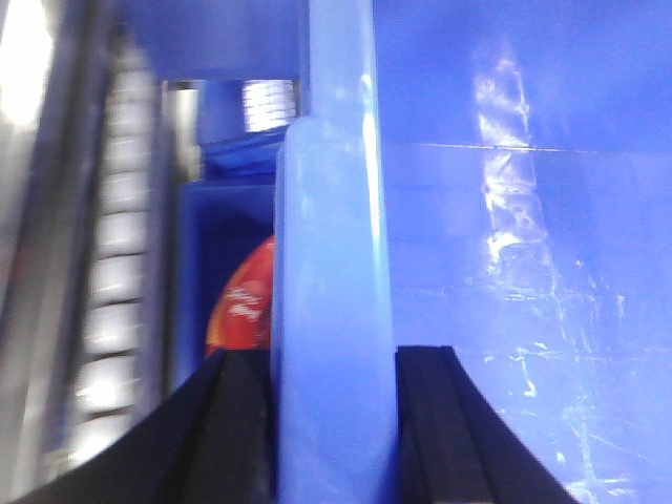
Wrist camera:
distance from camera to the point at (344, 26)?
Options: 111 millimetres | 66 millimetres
111 millimetres
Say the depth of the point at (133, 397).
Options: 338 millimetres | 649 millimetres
338 millimetres
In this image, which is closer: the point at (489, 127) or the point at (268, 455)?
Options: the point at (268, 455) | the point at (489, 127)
the point at (268, 455)
